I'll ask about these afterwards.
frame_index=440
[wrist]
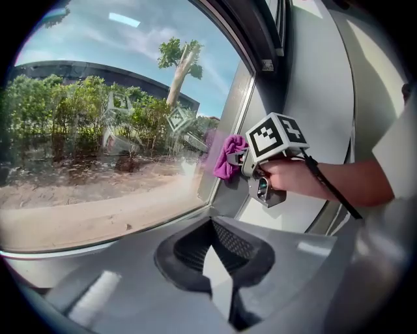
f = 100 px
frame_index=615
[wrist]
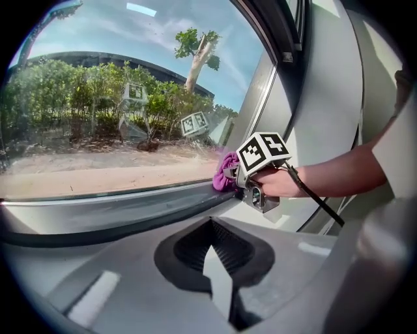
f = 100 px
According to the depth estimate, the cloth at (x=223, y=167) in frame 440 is 30.4 cm from the camera.
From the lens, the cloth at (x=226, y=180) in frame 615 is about 32.2 cm away.
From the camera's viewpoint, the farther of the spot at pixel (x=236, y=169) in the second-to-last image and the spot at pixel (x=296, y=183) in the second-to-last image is the spot at pixel (x=236, y=169) in the second-to-last image.
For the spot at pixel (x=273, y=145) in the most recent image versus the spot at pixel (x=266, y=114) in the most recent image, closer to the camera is the spot at pixel (x=273, y=145) in the most recent image.
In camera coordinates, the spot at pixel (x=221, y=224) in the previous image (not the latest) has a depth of 8.4 cm.
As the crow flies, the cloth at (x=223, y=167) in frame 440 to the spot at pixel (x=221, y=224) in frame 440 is 22.8 cm.
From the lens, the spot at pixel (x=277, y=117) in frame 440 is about 12.5 cm away.
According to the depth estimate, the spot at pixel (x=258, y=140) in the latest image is 16.0 cm from the camera.
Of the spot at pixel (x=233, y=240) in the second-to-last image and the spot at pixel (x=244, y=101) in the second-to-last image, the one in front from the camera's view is the spot at pixel (x=233, y=240) in the second-to-last image.
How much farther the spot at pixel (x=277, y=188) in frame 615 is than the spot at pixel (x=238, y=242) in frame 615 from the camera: 10.0 cm.
